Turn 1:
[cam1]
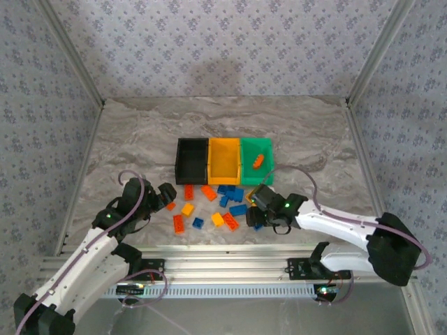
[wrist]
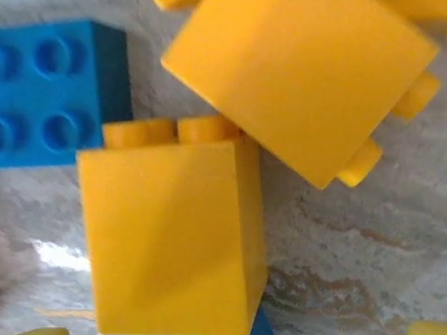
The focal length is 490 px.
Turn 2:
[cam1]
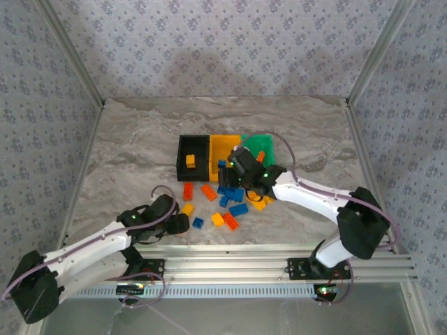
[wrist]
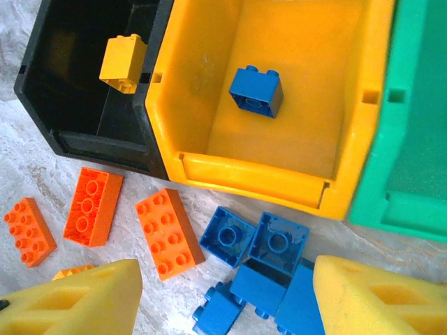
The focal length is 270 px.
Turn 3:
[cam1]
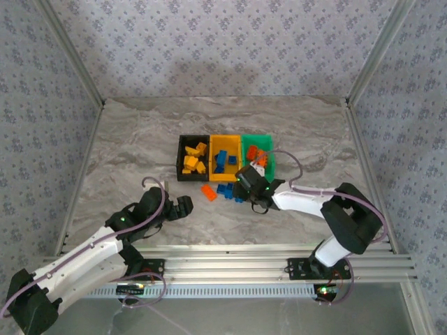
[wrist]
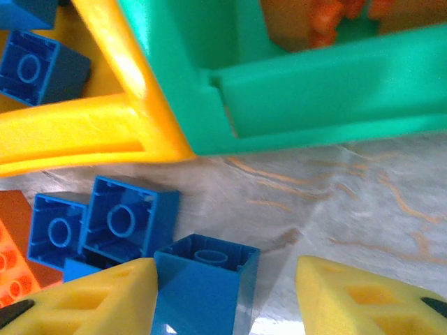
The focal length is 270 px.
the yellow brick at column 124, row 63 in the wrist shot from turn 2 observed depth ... 230mm
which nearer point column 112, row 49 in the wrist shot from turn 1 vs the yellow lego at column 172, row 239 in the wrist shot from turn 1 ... the yellow lego at column 172, row 239 in the wrist shot from turn 1
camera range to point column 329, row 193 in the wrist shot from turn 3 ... 107mm
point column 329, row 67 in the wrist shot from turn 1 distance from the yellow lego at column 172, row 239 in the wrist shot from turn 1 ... 43mm
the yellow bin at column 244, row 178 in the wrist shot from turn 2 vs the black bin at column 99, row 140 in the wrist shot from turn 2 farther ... the black bin
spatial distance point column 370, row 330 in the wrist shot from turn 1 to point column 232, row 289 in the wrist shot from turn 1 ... 48mm
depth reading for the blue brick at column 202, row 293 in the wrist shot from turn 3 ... 87mm
